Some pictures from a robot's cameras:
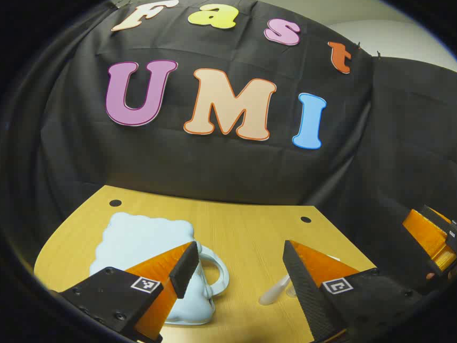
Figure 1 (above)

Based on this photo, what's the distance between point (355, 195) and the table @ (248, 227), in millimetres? 630
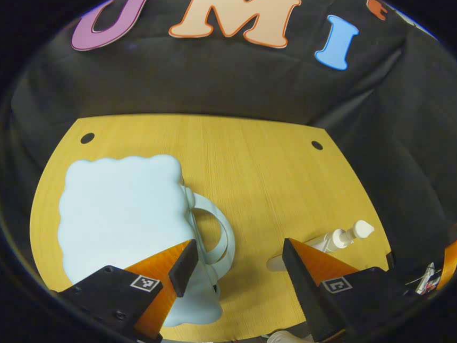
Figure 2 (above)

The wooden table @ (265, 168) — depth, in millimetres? 483
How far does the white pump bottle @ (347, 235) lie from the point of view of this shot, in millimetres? 203
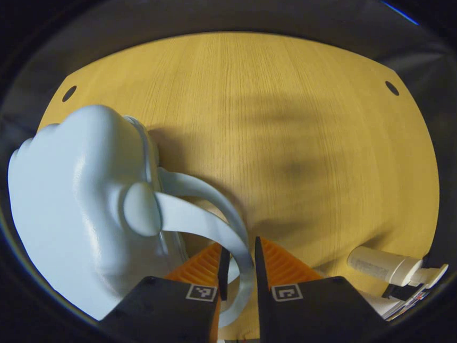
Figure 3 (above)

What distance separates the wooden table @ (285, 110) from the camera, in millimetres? 225
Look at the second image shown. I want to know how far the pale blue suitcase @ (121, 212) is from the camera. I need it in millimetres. 170
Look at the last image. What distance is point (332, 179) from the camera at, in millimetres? 208
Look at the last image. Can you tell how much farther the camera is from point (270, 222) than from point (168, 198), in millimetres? 101
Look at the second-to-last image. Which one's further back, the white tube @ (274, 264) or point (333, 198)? point (333, 198)
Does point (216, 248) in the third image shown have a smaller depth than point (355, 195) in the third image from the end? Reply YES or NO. YES.
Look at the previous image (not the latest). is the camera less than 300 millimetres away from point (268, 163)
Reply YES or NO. NO.
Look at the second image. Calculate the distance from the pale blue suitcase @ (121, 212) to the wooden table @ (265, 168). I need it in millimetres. 395
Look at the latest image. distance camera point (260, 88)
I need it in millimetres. 231
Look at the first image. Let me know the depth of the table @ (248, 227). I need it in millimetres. 608
